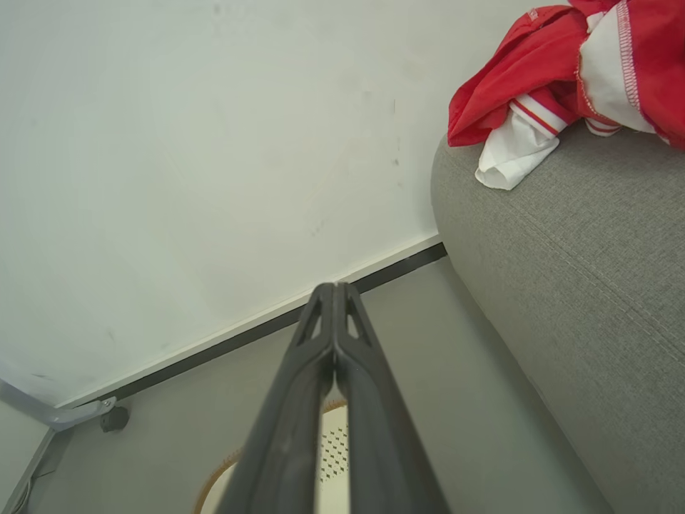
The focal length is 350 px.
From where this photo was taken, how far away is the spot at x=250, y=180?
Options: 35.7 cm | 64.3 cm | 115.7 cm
64.3 cm
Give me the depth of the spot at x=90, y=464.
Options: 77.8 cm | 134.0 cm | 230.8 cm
77.8 cm
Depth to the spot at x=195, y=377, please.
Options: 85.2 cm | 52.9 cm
85.2 cm
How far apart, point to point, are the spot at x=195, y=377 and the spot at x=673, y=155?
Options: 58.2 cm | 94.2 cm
94.2 cm
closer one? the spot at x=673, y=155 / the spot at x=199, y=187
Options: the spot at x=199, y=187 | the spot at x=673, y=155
the spot at x=673, y=155
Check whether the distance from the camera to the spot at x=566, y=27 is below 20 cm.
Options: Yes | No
No
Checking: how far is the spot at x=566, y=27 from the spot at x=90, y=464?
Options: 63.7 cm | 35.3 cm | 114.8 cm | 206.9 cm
114.8 cm
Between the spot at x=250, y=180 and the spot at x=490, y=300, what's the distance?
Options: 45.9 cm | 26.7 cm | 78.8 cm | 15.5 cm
45.9 cm
